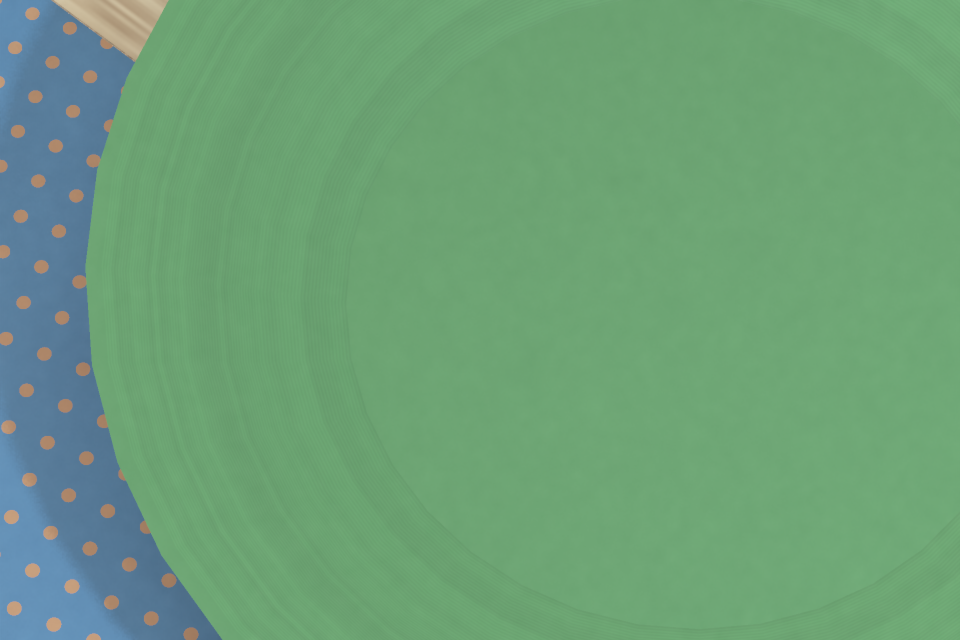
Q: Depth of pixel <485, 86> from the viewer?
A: 84.3 centimetres.
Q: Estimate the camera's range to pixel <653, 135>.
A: 84.0 centimetres.
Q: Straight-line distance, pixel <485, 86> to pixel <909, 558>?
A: 12.8 centimetres.
